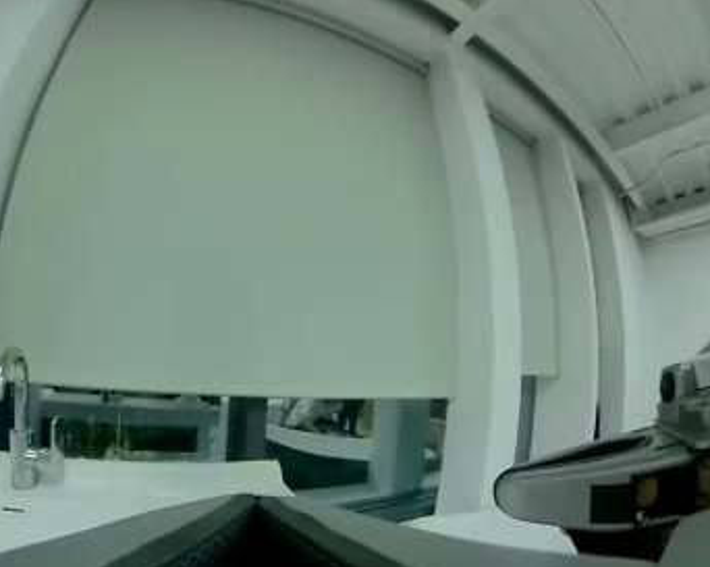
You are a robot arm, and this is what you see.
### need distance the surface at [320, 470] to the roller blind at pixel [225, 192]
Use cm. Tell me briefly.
The distance is about 137.7 centimetres.

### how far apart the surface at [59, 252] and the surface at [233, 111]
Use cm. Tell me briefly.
68.7 centimetres

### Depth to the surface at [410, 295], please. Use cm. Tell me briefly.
It's 115.0 centimetres away.

